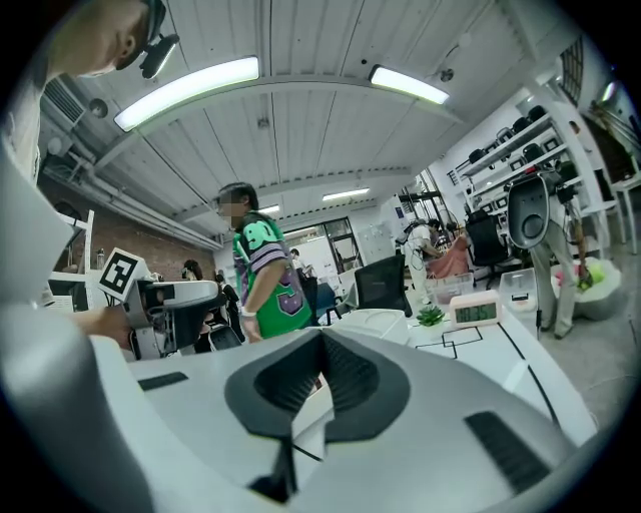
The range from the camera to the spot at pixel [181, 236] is 2545 mm.
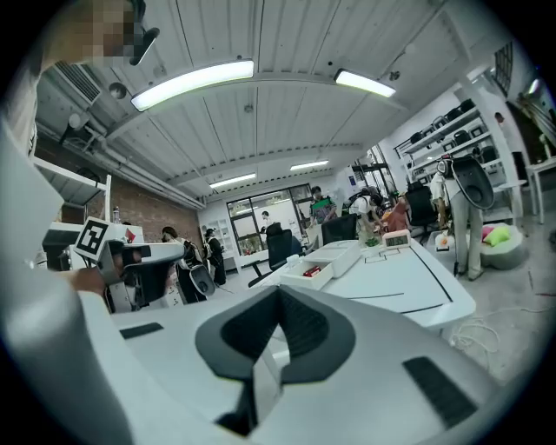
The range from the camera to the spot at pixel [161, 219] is 2359 mm.
